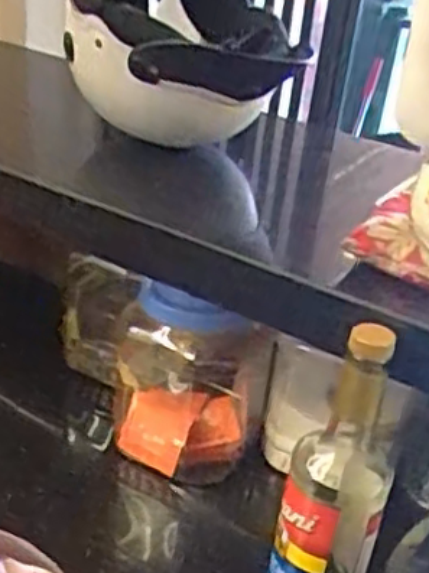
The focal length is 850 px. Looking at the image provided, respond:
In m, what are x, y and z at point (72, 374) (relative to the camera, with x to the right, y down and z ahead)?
(-0.175, 0.109, 1.040)

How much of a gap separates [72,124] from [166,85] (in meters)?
0.61

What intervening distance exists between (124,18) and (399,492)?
0.53m

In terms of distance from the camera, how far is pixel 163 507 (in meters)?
0.91

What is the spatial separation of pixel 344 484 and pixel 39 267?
519mm

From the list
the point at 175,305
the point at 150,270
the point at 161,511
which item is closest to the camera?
the point at 150,270

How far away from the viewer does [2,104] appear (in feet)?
4.57

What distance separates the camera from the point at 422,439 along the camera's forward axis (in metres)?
0.87

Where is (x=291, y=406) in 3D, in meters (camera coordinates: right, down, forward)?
(0.079, 0.126, 0.899)

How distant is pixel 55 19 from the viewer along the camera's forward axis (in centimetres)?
212.8

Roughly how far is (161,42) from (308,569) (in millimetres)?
452

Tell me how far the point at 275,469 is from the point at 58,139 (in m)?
0.70

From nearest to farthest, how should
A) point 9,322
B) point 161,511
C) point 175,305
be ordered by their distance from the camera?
1. point 175,305
2. point 161,511
3. point 9,322

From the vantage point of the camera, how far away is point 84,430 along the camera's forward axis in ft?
3.40

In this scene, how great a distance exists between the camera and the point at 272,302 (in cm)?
67.7

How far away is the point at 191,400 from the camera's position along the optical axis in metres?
0.92

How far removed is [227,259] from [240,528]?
33.2 cm

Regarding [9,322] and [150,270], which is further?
[9,322]

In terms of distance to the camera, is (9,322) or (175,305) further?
(9,322)

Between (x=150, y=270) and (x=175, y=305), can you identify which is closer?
(x=150, y=270)

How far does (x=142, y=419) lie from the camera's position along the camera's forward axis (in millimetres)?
905

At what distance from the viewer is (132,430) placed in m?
0.91

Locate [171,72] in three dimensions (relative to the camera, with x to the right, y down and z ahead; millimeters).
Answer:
(-39, -182, 754)
